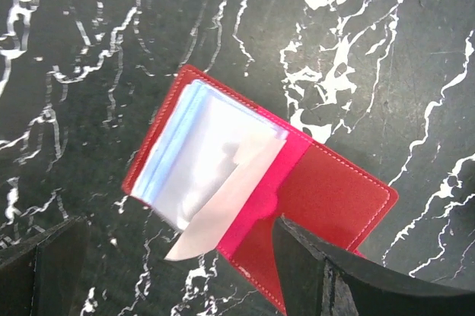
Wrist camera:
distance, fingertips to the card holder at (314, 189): 101 mm
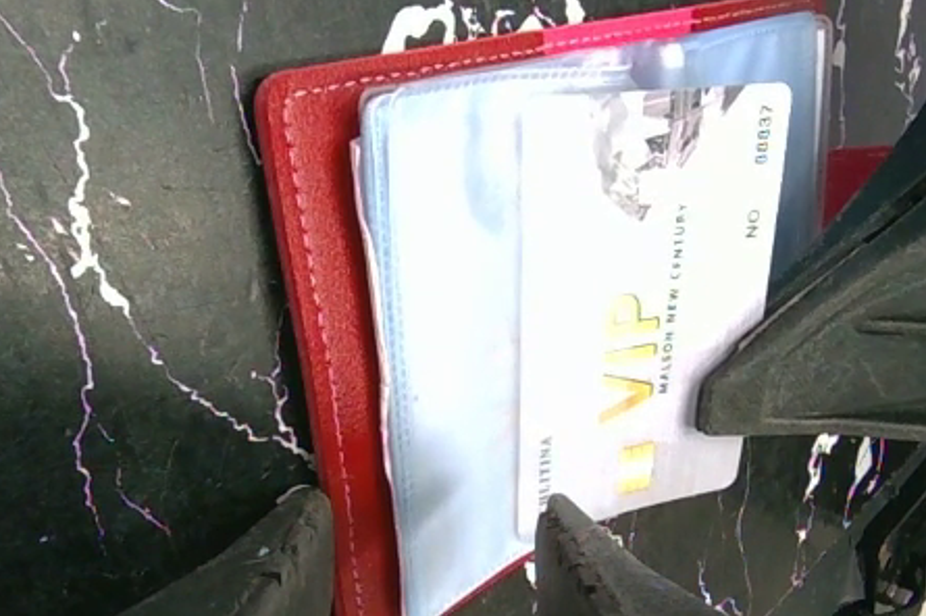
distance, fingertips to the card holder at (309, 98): 67 mm
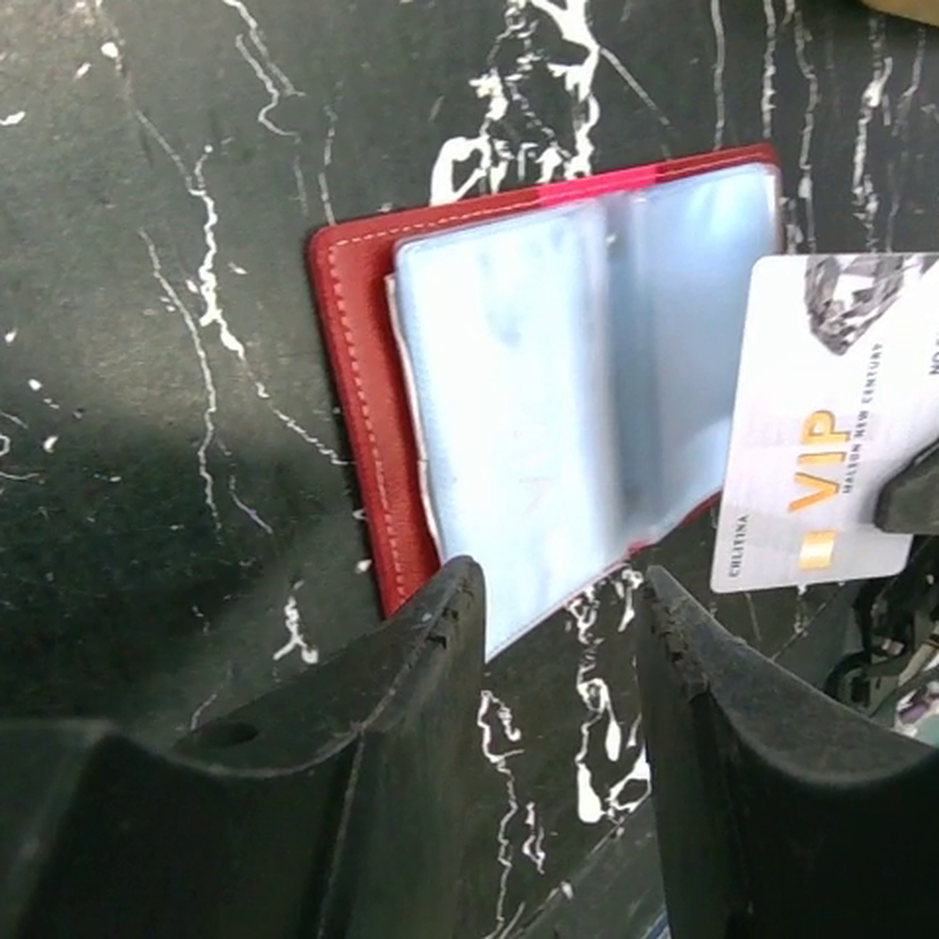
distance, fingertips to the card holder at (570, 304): 73 mm
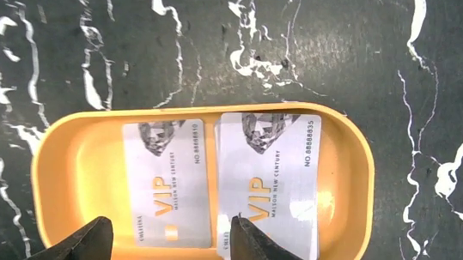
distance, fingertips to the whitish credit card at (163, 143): 100 mm
